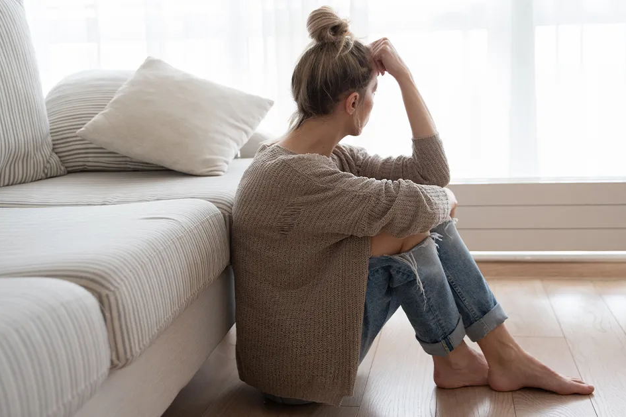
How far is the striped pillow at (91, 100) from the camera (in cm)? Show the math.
Edge pixels: (46, 95), (165, 169)
True span ≈ 40.0 cm
Span in the image = √((165 - 46)² + (169 - 95)²) = 140 px
Focal length ≈ 700 px
Depth = focal length · true span / span in the image = 700 · 40.0 / 140 = 200.0 cm
